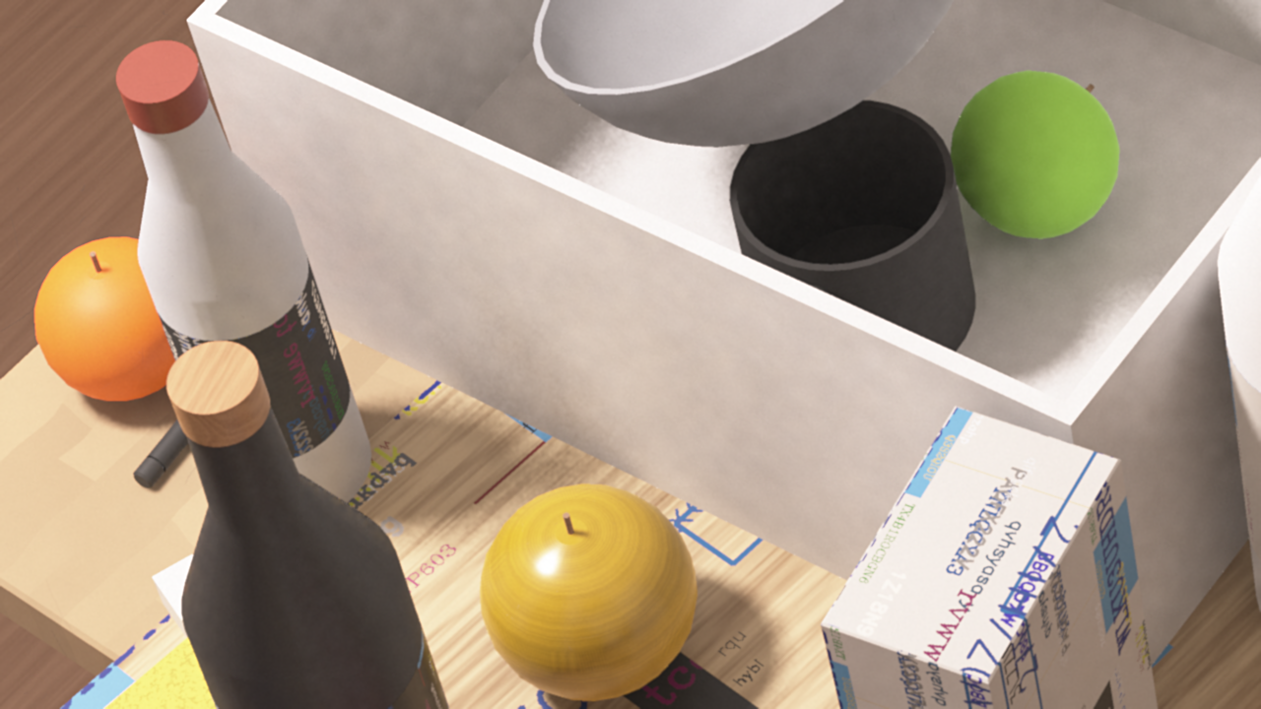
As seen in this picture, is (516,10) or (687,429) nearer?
(687,429)

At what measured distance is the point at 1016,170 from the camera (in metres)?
1.914

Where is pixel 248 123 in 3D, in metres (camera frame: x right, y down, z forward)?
(-0.147, -0.089, 1.909)

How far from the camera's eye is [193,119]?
1782 mm

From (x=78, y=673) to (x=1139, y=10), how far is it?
94.5 centimetres

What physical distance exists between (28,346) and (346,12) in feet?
3.279

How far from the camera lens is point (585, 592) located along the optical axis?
5.919ft

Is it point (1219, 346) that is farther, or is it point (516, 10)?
point (516, 10)

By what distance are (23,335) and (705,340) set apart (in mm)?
1176

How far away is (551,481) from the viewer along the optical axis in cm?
192.8

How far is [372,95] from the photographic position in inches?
72.36

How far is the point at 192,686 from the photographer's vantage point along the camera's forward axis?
1841 mm

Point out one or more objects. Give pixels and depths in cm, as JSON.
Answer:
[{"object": "bottle", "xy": [236, 265], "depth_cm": 182.4}]

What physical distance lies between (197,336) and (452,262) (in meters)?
0.105

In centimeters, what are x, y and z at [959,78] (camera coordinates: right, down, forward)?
(13.4, -11.2, 202.1)

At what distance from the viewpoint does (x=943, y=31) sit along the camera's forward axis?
2.039 metres

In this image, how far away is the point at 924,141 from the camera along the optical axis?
191.2 cm

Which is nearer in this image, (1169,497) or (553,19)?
(1169,497)
